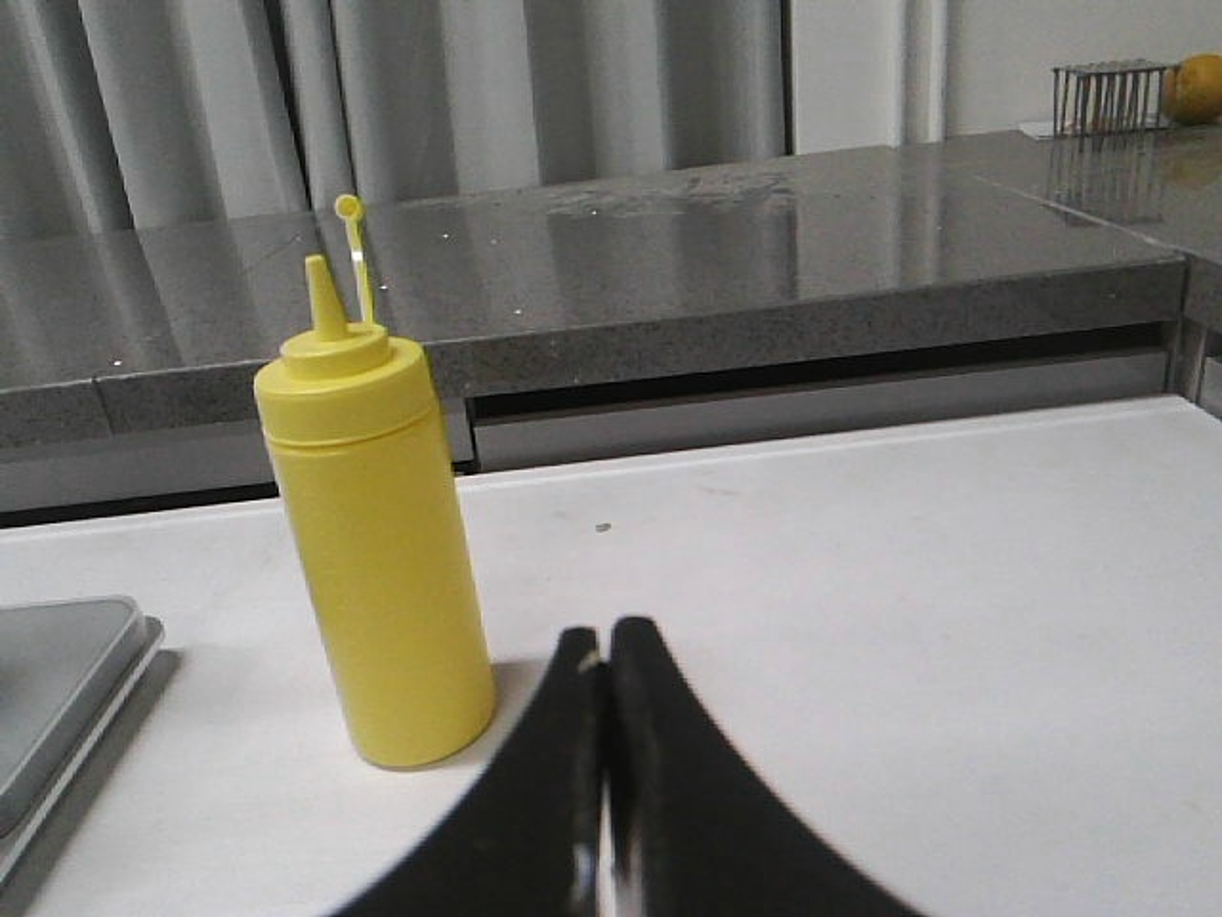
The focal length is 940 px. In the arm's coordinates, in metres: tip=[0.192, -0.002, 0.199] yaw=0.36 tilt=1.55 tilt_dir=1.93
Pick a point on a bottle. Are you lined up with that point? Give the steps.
Bottle: at (350, 411)
Where the gripper would land if lowered straight down: below the image
Offset right in the image ≈ -0.093 m
Offset up in the image ≈ 0.198 m
Image right, in the arm's axes = (cos(yaw), sin(yaw)) = (cos(0.36), sin(0.36)) = (0.936, 0.352)
Image up, in the arm's axes = (-sin(yaw), cos(yaw)) = (-0.352, 0.936)
Move = offset right × image right + offset up × image up = -0.093 × (0.936, 0.352) + 0.198 × (-0.352, 0.936) = (-0.157, 0.153) m
Target = tip + move = (0.192, -0.002) + (-0.157, 0.153) = (0.035, 0.151) m
Distance to move = √((-0.157)² + 0.153²) = 0.219 m
Lined up (within 0.02 m)? 0.219 ≥ 0.02, so no
